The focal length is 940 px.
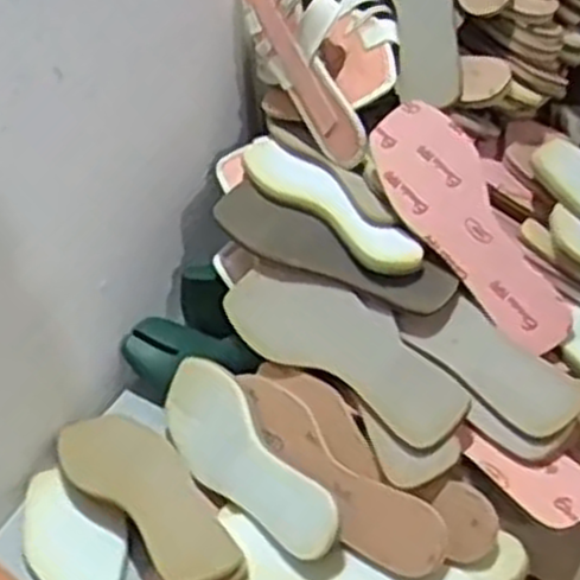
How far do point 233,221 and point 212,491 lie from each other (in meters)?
0.239

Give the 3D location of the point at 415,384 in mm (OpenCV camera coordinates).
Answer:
(96, 72, 732)

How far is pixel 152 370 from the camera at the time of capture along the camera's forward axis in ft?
2.948

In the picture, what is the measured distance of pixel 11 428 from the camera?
0.796 meters

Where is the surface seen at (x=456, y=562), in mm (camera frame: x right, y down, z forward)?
(114, 188, 670)

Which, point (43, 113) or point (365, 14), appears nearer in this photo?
point (43, 113)

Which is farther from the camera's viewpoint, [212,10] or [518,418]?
[212,10]

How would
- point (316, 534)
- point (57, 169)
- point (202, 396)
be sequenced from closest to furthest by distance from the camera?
point (316, 534) < point (57, 169) < point (202, 396)

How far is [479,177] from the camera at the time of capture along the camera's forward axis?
0.810 m

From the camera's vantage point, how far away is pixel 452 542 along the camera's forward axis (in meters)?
0.671

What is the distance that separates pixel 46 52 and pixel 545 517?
490 millimetres

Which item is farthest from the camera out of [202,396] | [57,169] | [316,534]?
[202,396]

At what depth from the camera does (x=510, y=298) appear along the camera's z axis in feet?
2.487

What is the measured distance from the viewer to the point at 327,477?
0.725 meters

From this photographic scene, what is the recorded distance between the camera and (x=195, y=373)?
85.3cm

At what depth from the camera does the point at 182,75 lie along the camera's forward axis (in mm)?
885

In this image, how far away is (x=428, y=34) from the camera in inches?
32.68

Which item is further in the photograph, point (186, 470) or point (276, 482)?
point (186, 470)

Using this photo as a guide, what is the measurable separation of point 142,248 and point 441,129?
0.297 meters

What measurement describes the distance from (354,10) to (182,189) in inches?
9.43

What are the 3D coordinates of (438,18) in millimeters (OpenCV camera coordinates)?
(131, -240, 829)

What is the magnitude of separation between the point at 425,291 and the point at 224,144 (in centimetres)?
32.4

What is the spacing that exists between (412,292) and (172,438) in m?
0.253
